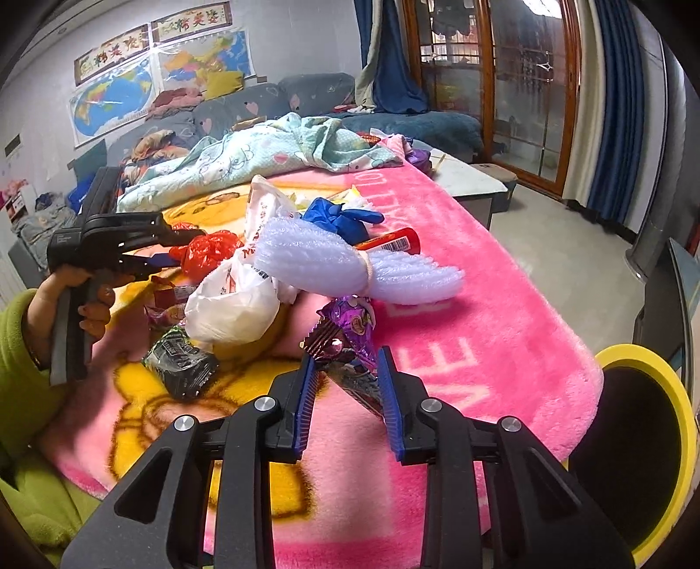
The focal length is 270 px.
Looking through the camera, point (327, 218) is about 23.3 cm away.
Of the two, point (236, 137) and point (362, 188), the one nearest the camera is point (362, 188).
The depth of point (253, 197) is 22.9 cm.
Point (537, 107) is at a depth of 140.2 cm.
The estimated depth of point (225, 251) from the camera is 22.3 cm.
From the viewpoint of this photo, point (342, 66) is 252.3 cm away.
